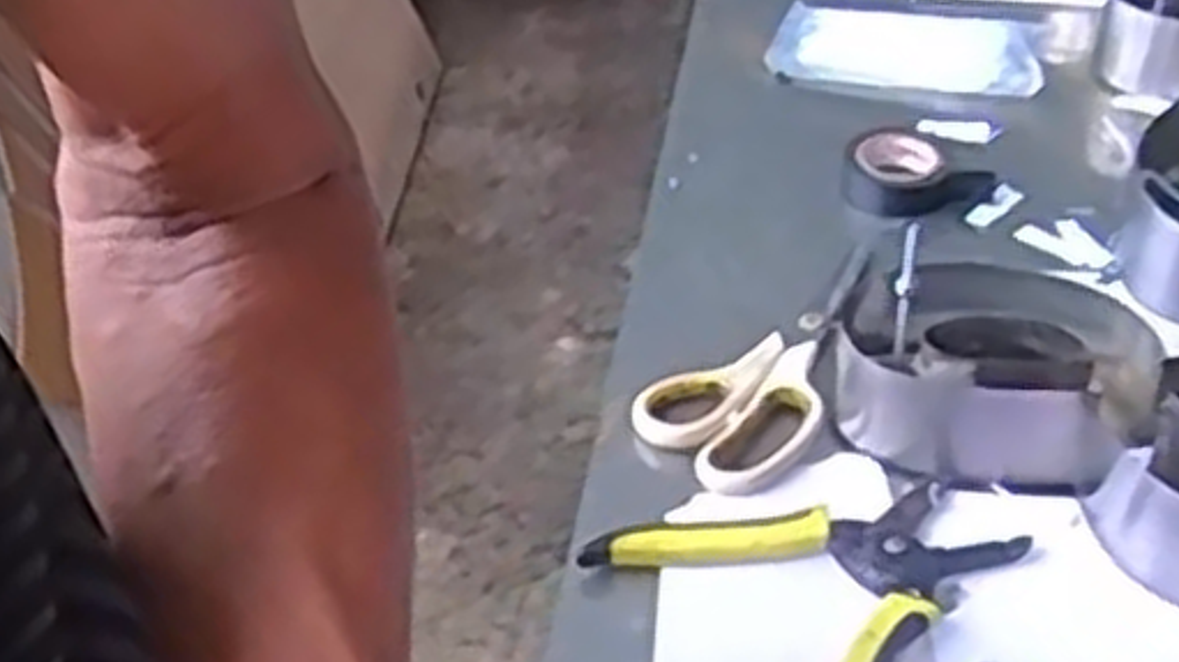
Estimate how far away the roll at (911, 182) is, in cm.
85.4
